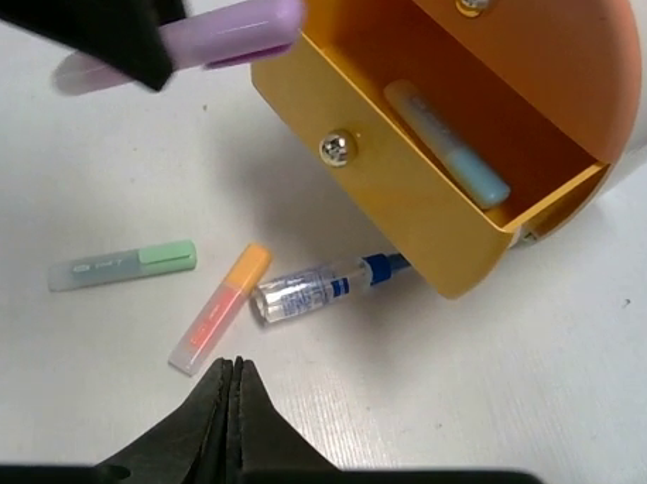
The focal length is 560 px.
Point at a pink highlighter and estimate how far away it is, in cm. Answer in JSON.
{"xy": [259, 28], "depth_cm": 20.4}
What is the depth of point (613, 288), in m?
0.461
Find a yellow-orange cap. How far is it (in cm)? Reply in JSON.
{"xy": [254, 258], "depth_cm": 44.3}
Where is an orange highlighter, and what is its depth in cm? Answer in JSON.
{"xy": [198, 340], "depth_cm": 41.8}
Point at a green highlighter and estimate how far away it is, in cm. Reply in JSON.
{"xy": [177, 256], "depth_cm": 44.3}
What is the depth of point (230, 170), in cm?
49.7
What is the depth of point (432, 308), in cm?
44.7
